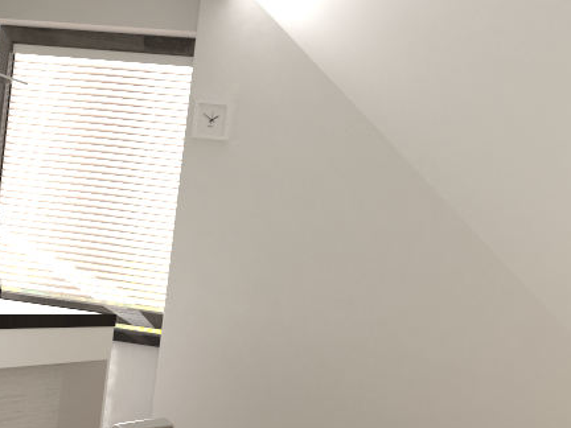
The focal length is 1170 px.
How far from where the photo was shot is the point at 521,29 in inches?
201

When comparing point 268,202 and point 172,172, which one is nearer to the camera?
point 268,202

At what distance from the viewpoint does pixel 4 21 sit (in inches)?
241

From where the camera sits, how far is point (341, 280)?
5.26m

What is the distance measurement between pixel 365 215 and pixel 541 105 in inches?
35.5

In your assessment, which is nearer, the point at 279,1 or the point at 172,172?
the point at 279,1

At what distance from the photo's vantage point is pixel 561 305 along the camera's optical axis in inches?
195

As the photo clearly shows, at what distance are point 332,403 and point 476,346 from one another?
0.70 metres

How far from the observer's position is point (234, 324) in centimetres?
540

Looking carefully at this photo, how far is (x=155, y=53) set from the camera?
234 inches

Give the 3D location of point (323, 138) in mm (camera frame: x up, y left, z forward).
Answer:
(339, -172, 5341)

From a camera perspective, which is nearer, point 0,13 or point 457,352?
point 457,352

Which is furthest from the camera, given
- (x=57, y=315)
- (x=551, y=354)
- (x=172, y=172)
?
(x=172, y=172)

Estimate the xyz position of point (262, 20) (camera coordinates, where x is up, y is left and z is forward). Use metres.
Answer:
(0.88, 0.10, 5.48)

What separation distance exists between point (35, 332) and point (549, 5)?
2544 mm

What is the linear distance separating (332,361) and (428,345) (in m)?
0.45

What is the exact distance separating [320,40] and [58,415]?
203 centimetres

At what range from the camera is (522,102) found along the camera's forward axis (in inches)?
200

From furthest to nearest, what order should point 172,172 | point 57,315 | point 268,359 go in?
point 172,172, point 268,359, point 57,315

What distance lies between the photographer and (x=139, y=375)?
5656 millimetres

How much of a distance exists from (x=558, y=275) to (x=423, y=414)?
843mm

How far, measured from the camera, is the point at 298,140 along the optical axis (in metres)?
5.38

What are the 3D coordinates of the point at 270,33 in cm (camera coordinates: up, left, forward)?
(82, 7, 546)
